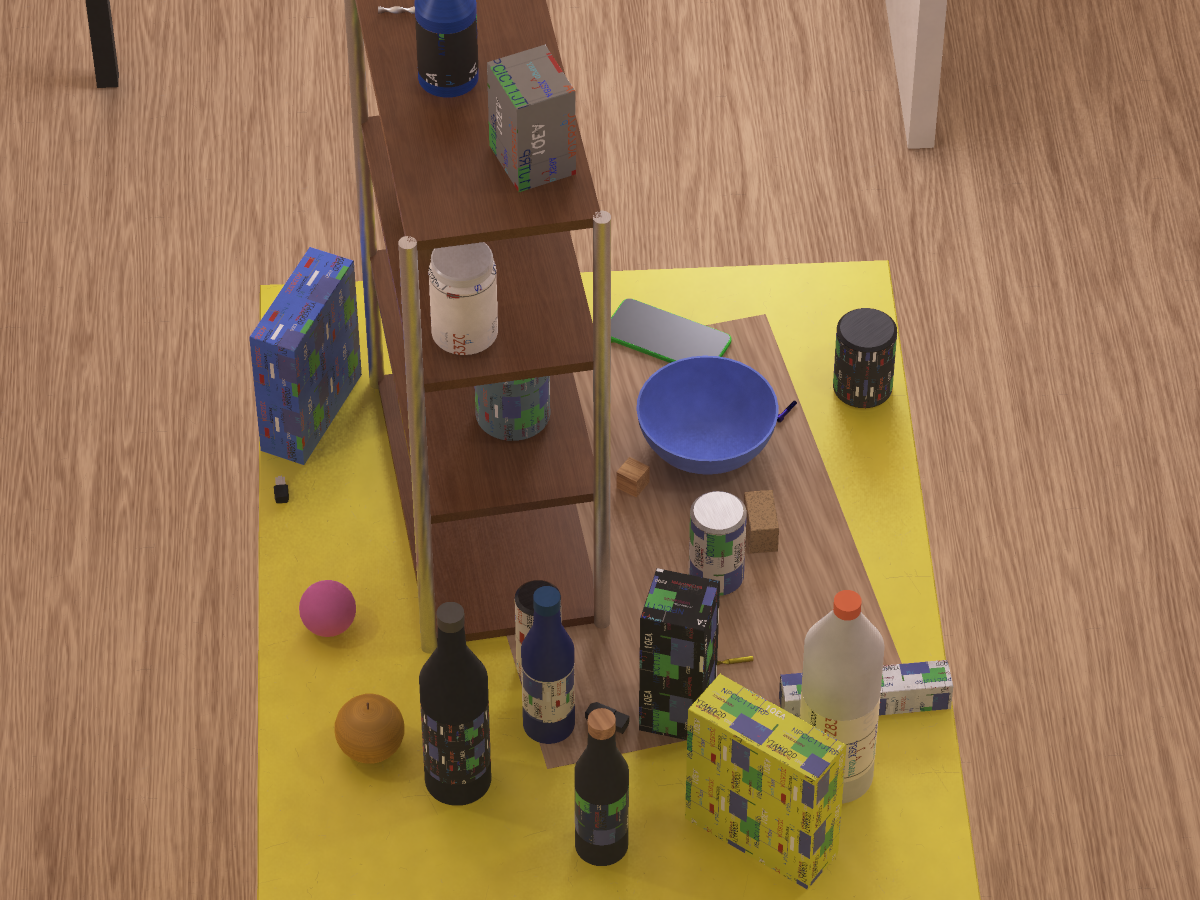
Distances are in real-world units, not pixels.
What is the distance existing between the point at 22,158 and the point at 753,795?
84.72 inches

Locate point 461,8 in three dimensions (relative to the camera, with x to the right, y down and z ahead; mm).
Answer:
(-147, -467, 4122)

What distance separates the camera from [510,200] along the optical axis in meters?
4.098

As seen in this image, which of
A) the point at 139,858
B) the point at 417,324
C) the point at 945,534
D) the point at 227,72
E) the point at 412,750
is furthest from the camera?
the point at 227,72

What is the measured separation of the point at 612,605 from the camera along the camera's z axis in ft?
15.112

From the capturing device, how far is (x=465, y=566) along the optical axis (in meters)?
4.627

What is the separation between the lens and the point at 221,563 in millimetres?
5433

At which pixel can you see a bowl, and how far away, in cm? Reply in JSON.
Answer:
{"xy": [707, 413], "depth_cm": 479.8}

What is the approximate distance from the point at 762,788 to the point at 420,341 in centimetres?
61.8

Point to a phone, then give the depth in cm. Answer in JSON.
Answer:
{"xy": [664, 333], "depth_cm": 488.5}

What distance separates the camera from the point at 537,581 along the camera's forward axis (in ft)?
14.623

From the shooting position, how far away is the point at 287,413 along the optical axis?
184.65 inches

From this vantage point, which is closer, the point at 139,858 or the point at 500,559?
the point at 500,559

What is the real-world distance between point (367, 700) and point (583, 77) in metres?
1.888

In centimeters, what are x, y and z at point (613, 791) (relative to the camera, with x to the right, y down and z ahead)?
(1.5, 37.3, 425.8)

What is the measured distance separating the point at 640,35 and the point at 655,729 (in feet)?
6.354

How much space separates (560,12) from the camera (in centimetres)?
618.3

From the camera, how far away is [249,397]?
18.501 feet

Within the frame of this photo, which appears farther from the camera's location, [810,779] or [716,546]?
[716,546]
